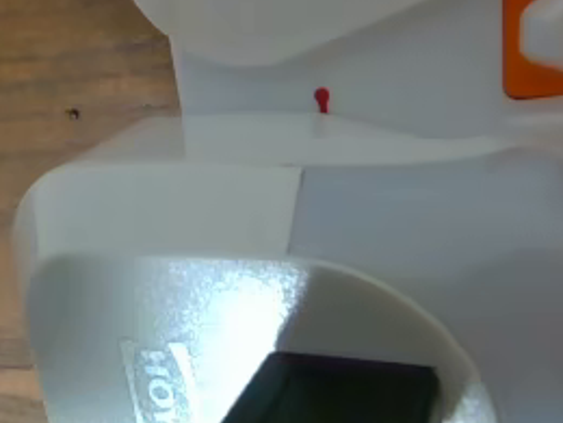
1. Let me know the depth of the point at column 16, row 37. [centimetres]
approximately 13.4 centimetres
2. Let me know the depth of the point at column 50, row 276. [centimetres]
approximately 7.7 centimetres
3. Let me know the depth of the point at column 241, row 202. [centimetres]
approximately 7.1 centimetres
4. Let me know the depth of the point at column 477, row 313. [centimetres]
approximately 6.6 centimetres
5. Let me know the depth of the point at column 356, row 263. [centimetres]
approximately 6.6 centimetres
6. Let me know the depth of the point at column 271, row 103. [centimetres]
approximately 9.5 centimetres
